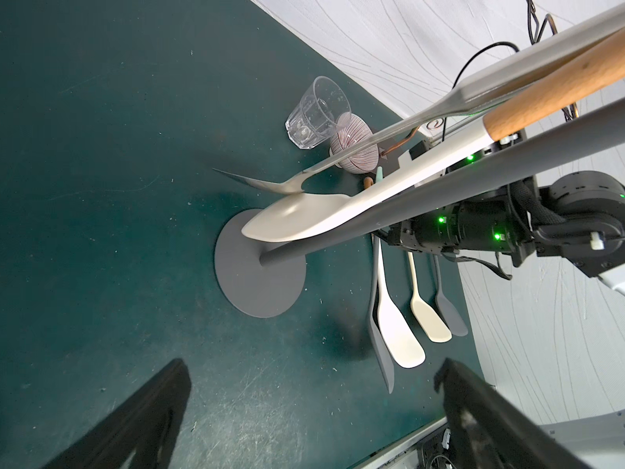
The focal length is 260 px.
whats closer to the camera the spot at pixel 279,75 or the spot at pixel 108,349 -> It's the spot at pixel 108,349.
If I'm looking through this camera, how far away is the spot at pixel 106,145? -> About 0.274 metres from the camera.
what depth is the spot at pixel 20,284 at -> Its depth is about 0.214 metres.
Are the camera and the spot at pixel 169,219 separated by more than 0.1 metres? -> Yes
